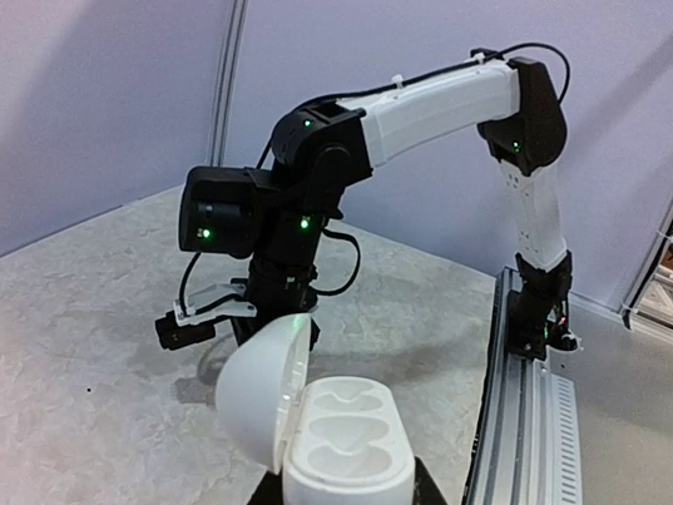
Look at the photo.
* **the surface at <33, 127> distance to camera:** 0.530m
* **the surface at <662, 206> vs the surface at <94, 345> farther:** the surface at <662, 206>
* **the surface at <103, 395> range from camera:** 0.374m
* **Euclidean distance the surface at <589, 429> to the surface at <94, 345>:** 0.624m
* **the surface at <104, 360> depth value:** 0.417m
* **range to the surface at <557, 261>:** 0.552m
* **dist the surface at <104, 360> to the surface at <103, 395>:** 0.053m
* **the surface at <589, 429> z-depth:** 0.459m
